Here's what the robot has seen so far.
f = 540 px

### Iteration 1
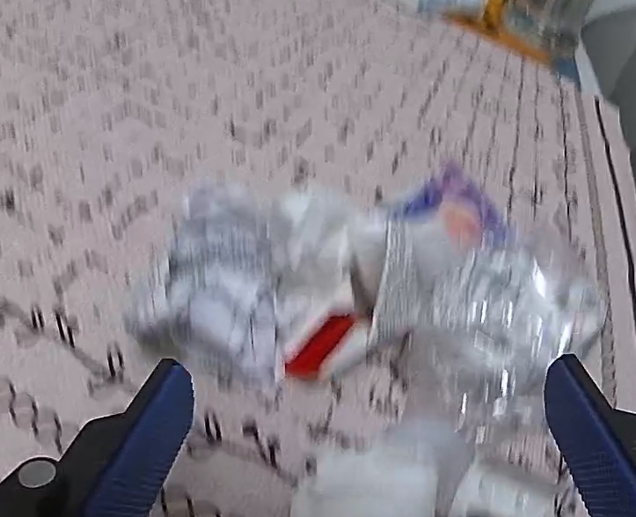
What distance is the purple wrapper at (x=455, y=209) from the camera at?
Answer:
Close to 26.2 centimetres.
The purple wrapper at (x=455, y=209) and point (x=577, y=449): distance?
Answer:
It comes to 18.1 centimetres.

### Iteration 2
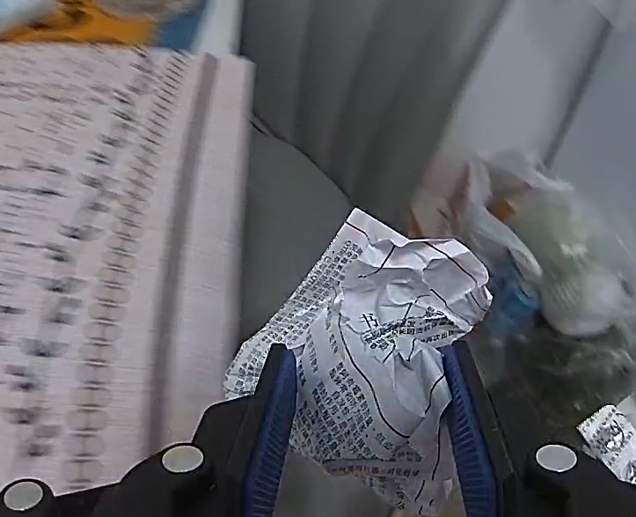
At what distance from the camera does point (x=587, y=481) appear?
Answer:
Looks like 7.0 centimetres.
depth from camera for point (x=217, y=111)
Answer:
Depth: 39.5 centimetres.

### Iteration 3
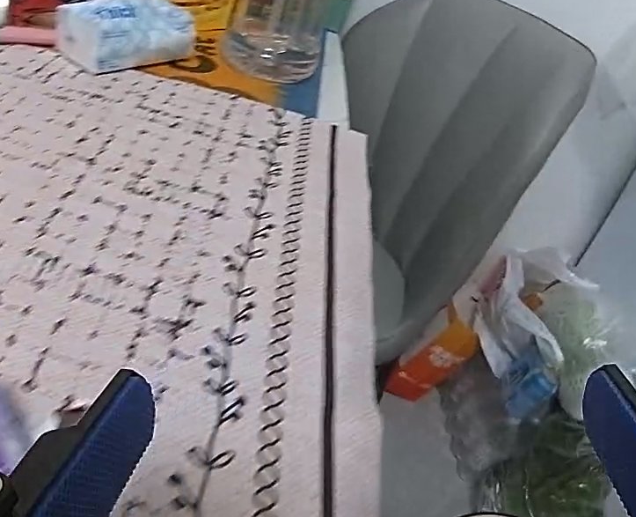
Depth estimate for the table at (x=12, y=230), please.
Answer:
Its depth is about 29.9 centimetres.
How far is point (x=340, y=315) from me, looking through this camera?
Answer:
Around 33.6 centimetres.

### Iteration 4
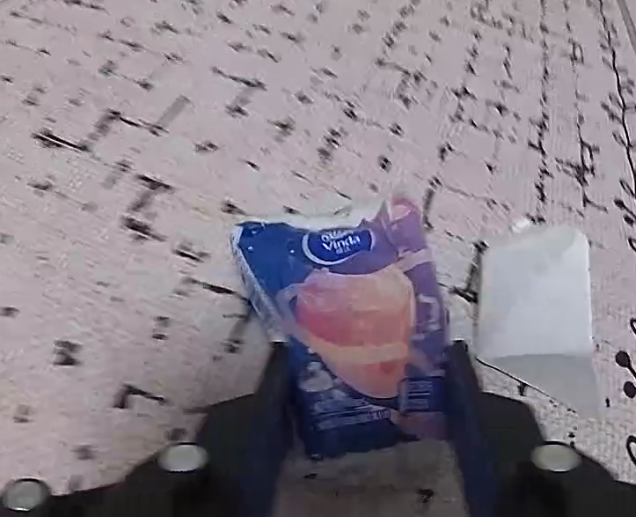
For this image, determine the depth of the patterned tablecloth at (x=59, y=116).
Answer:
About 18.6 centimetres.
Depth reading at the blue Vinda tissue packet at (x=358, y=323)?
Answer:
Somewhere near 12.1 centimetres.
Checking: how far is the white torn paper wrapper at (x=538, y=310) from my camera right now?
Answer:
That's 14.1 centimetres.

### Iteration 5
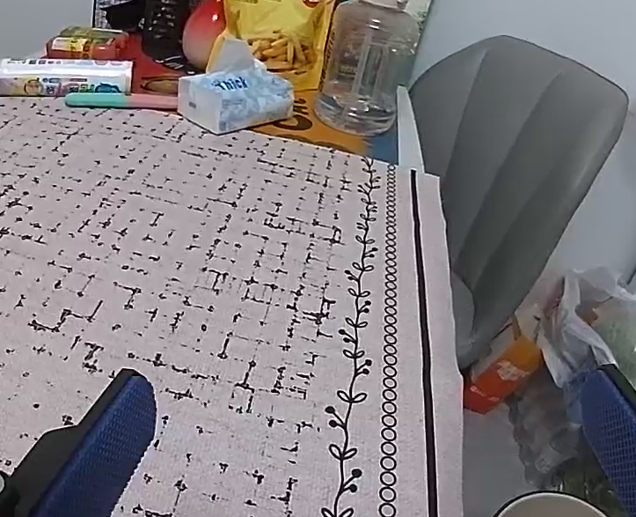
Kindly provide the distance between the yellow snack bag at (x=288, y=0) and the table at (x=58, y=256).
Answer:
Looks like 55.1 centimetres.
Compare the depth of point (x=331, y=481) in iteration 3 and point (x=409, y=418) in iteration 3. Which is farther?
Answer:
I think point (x=409, y=418) in iteration 3.
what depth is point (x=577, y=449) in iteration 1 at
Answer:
It's 9.3 centimetres away.
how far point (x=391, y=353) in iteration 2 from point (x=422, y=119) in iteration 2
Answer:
Somewhere around 52.4 centimetres.
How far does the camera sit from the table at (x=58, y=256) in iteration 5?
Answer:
Roughly 41.2 centimetres.
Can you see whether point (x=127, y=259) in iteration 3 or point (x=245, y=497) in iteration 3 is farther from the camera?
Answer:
Point (x=127, y=259) in iteration 3.
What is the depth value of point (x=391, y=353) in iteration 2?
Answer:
The depth is 12.0 centimetres.
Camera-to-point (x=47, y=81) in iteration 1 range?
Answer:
Roughly 30.7 centimetres.
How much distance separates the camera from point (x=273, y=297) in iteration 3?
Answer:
Approximately 32.9 centimetres.
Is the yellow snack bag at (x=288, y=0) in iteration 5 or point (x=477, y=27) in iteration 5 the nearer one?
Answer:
The yellow snack bag at (x=288, y=0) in iteration 5, it seems.
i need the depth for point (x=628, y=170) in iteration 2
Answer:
It's 89.4 centimetres away.
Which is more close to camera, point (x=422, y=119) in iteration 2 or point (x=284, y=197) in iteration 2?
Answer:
It looks like point (x=422, y=119) in iteration 2 is nearer.
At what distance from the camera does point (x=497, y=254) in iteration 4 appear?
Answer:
Around 16.3 centimetres.
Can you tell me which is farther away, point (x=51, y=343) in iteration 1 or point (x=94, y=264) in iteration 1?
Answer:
I'd go with point (x=94, y=264) in iteration 1.
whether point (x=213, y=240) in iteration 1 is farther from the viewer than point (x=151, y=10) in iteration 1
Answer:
no
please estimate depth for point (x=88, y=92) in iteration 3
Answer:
45.6 centimetres from the camera.
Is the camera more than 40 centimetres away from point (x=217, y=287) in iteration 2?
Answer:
no
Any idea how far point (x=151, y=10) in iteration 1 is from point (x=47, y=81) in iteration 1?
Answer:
Roughly 14.8 centimetres.
